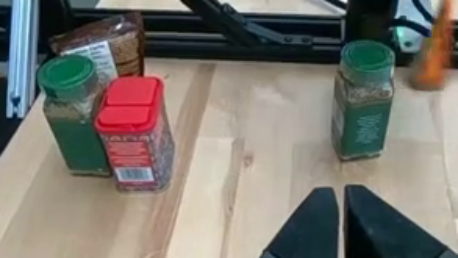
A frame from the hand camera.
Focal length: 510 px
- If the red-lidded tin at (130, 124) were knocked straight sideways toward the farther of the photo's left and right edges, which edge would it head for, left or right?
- Right
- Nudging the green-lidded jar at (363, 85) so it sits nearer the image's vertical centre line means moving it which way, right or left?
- Left
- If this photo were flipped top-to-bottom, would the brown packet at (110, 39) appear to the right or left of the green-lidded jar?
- Left
